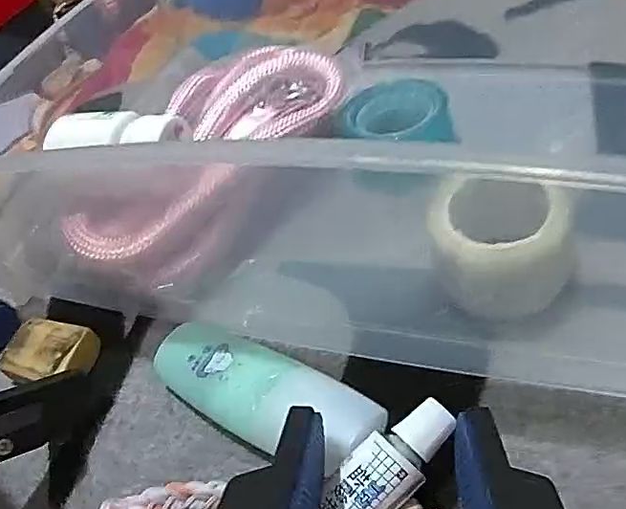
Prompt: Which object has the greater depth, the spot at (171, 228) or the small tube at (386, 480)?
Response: I think the spot at (171, 228).

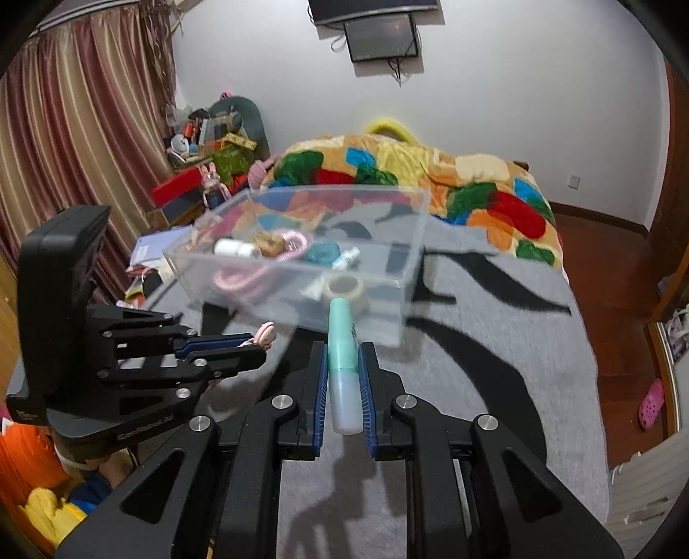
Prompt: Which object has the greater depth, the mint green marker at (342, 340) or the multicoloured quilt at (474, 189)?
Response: I think the multicoloured quilt.

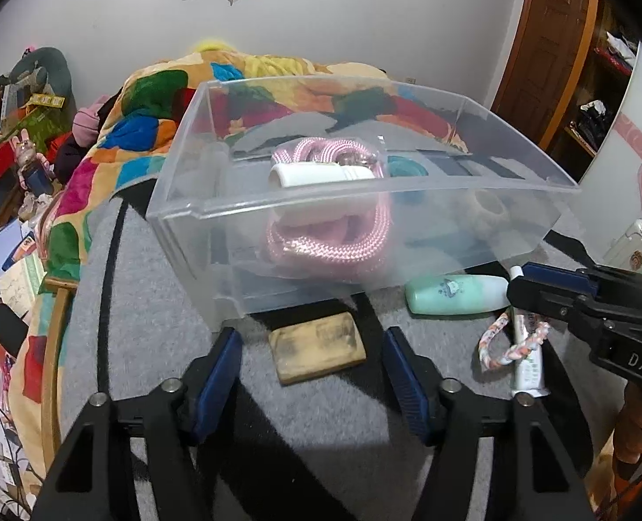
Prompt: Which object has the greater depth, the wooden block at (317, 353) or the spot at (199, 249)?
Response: I think the wooden block at (317, 353).

